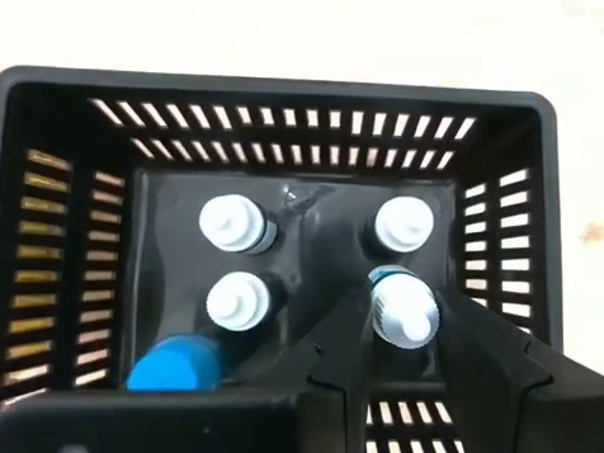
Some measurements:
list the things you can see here A black slotted basket, four small white-capped bottles, a blue rounded object and the dark gripper.
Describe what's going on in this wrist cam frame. The camera looks down into a black plastic basket with slotted sides, sitting on a pale surface. Several small white-capped bottles stand inside, along with a blue rounded object at the lower left. Dark gripper fingers reach in from the bottom edge, around one of the white-capped bottles.
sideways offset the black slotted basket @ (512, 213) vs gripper right 39 mm
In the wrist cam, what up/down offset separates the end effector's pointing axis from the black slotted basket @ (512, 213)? up 13 mm
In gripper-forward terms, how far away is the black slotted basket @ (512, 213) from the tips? 35 mm
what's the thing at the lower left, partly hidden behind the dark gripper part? It's a bright blue rounded object, possibly a bottle cap.
